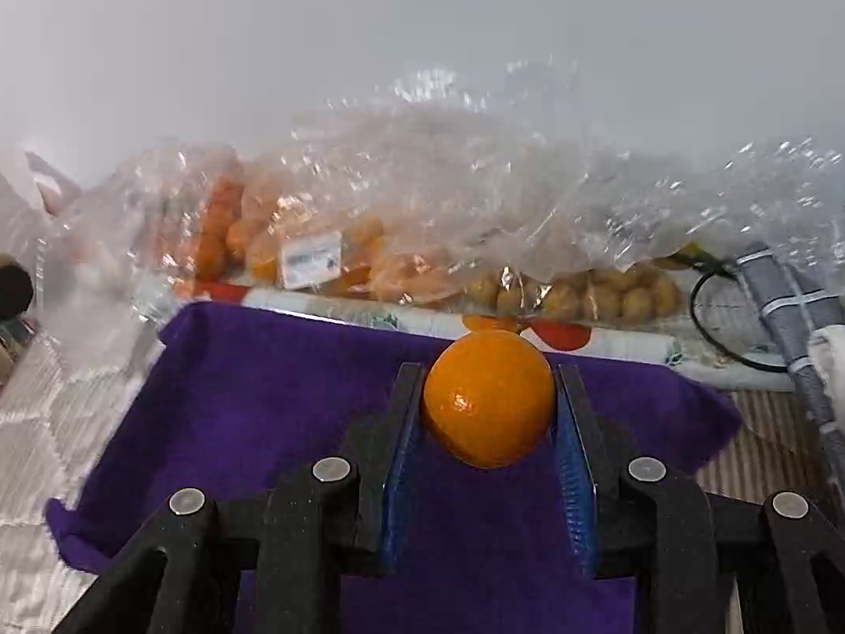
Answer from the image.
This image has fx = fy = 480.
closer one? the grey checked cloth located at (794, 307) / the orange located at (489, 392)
That would be the orange.
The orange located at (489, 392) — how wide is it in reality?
Somewhere near 3.1 cm.
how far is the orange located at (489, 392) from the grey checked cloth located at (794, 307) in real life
Approximately 24.5 cm.
